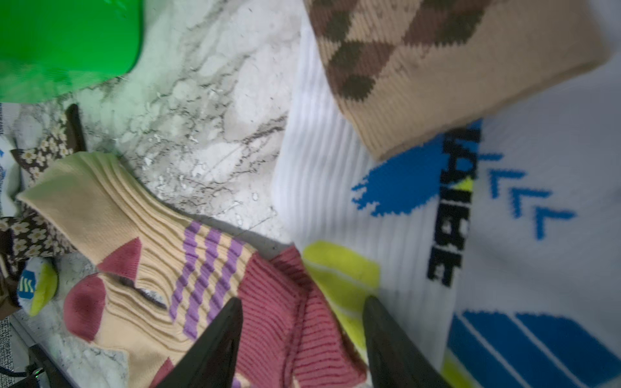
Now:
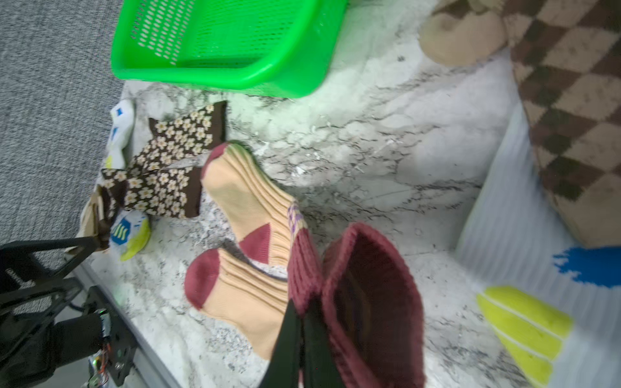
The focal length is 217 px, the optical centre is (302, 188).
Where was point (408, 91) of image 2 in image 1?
[215, 22]
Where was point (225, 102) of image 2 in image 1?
[75, 105]
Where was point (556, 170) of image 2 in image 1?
[341, 64]
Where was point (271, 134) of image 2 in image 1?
[118, 127]
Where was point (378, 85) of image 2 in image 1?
[188, 26]
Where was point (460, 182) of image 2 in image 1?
[279, 119]
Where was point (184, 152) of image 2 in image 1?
hidden
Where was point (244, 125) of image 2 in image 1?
[95, 127]
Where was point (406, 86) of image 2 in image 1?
[212, 16]
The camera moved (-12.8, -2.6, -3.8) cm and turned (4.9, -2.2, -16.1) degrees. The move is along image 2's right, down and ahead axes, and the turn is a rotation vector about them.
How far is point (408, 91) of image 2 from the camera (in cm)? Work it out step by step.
Same point in image 1: (215, 22)
Lens distortion: small, but non-square pixels can throw off triangulation
Estimated depth: about 20.9 cm
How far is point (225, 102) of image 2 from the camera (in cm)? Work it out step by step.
Same point in image 1: (75, 105)
Lens distortion: small
Corrected for the turn = (75, 105) rotated by (-4.9, 2.2, 16.1) degrees = (126, 74)
Shift in x = 126 - 225 = -99 px
Pixels from centre = 126 - 302 = -176 px
Depth = (focal length * move right - pixels from centre * move ahead) / shift = (217 * (-12.8) - (-176) * (-3.8)) / (-99) = (-2777.6 - 668.8) / (-99) = -3446.4 / (-99) = 34.8 cm
